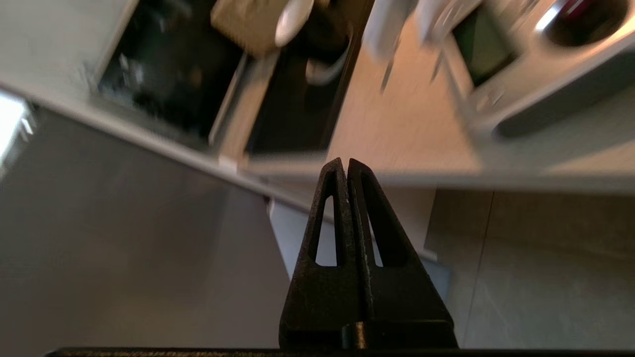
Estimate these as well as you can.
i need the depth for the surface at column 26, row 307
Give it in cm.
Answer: 47.2 cm
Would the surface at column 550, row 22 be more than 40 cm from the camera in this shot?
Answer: No
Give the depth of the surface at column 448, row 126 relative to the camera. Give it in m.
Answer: 0.360 m
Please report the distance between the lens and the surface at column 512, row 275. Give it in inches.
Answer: 37.8 in
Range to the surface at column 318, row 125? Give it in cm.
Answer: 56.8 cm
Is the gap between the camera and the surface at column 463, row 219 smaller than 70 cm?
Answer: No
